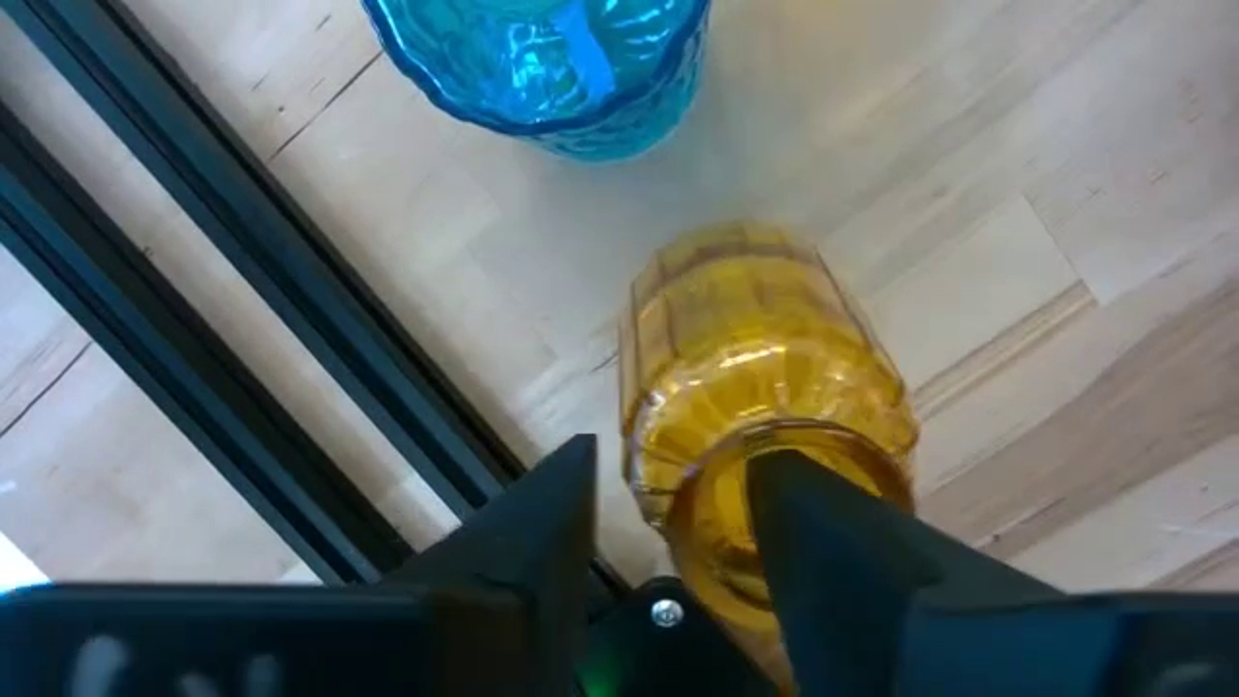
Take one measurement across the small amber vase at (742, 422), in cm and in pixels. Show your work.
Actual size ≈ 5.1 cm
Edge pixels: (633, 490), (875, 341)
Size in the image = √((875 - 633)² + (490 - 341)²) = 284 px
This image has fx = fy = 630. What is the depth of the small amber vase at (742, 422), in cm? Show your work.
Distance from the camera = focal length × actual size / size in the image = 630 × 5.1 / 284 = 11.3 cm
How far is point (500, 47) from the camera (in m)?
0.102
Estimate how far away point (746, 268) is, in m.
0.141
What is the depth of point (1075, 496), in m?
0.199
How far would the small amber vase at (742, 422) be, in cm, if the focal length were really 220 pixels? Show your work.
Distance from the camera = focal length × actual size / size in the image = 220 × 5.1 / 284 = 4.0 cm
